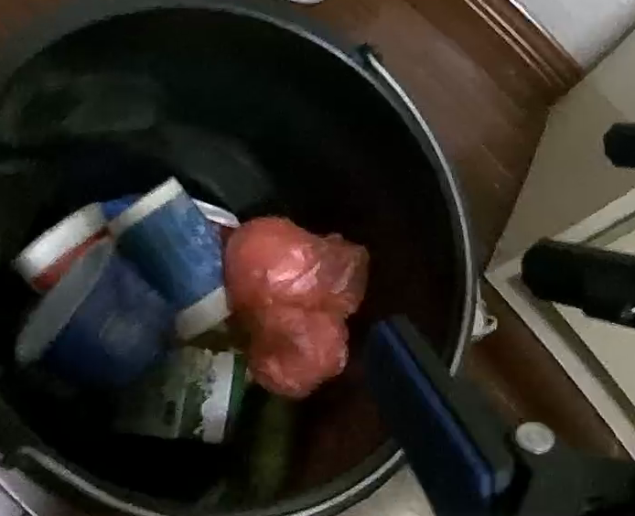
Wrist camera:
Q1. need distance the surface at (597, 57) to the surface at (77, 41)
Report lengths in m. No need to be exact. Just the number.
A1. 0.75

Q2. How far away from the viewer does the surface at (241, 114) sit? Report lengths in m. No need to be exact. Just the number.
A2. 0.33

Q3. Which of these is closer to the viewer: the surface at (429, 15) or the surface at (77, 41)?
A3. surface at (77, 41)

Q4. How far from the camera would you say the surface at (168, 135) is? Report lengths in m. No need to be exact. Just the number.
A4. 0.34

